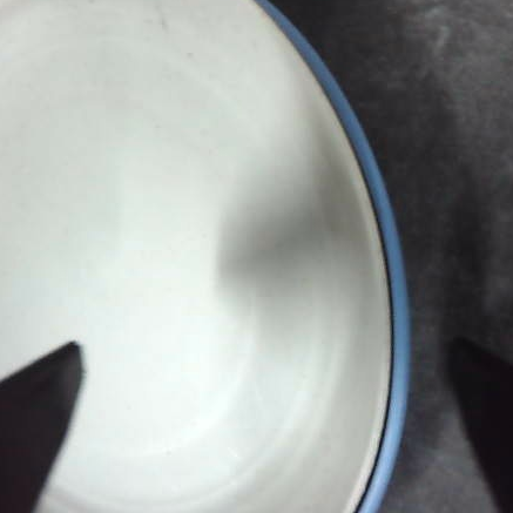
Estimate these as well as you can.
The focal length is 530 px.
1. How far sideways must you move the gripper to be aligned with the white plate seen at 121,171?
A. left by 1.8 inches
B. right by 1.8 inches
A
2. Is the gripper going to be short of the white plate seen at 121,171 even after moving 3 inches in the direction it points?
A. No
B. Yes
A
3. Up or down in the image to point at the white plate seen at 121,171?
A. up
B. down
A
